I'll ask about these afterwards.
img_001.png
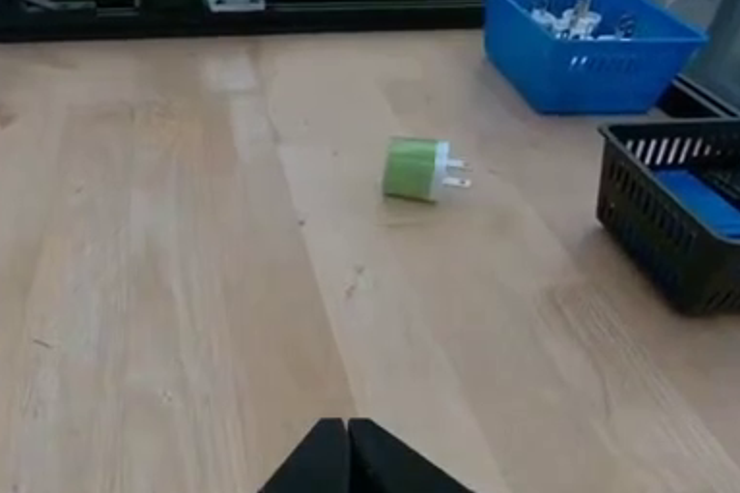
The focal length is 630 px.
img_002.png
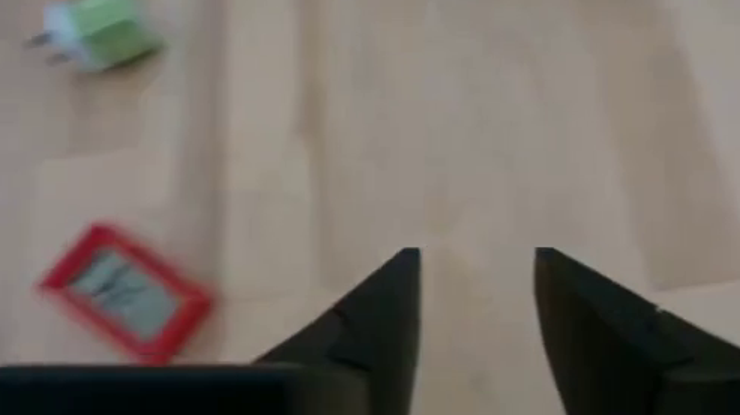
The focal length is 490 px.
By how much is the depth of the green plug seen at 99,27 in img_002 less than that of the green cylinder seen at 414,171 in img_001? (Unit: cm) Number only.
13.8
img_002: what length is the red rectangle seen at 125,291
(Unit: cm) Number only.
6.3
